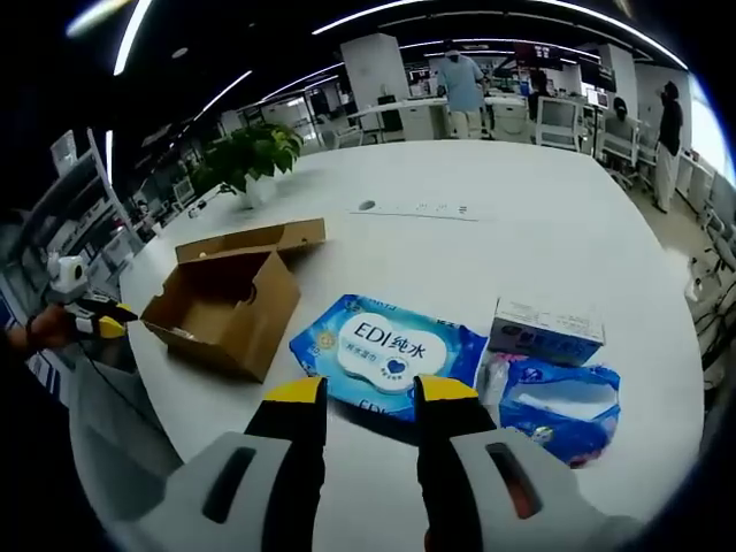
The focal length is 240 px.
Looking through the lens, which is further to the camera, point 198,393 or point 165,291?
point 165,291

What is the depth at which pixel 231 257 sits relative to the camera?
1.111ft

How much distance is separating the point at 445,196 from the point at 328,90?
237.36 inches

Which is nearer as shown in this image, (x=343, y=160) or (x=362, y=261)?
(x=362, y=261)

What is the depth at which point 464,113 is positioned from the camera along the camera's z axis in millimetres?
2032

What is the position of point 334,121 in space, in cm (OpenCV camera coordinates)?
(-78.6, -337.4, 462.9)

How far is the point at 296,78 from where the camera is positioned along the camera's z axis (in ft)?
14.209

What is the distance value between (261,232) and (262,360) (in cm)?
30.6

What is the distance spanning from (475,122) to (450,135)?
0.788 meters

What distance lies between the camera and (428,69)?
11.902 feet

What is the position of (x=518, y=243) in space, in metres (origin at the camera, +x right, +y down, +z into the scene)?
(0.237, -0.046, 0.332)

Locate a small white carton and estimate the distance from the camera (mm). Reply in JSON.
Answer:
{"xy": [546, 331], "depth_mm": 164}

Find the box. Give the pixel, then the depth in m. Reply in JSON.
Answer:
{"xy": [224, 301], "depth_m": 0.402}

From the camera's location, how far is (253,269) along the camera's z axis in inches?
13.54

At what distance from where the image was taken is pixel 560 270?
26.9cm

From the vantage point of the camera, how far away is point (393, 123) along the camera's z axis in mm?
3989

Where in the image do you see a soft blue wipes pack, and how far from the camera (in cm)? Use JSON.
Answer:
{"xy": [385, 352], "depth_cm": 21.4}

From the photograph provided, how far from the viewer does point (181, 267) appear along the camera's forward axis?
15.60 inches

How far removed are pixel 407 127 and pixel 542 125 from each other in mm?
1724

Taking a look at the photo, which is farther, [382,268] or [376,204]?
[376,204]
